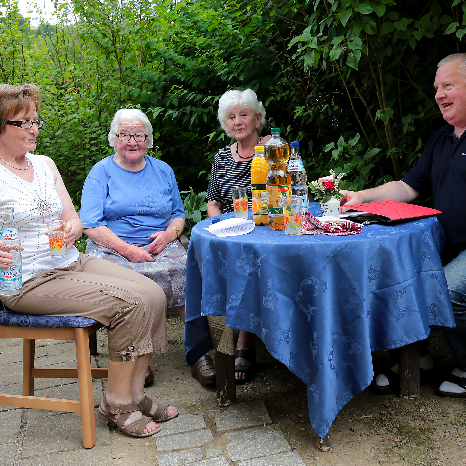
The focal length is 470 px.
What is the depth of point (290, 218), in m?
1.970
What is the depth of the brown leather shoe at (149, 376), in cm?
271.3
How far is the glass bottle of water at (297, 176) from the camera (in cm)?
211.9
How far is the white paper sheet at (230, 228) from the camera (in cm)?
215.8
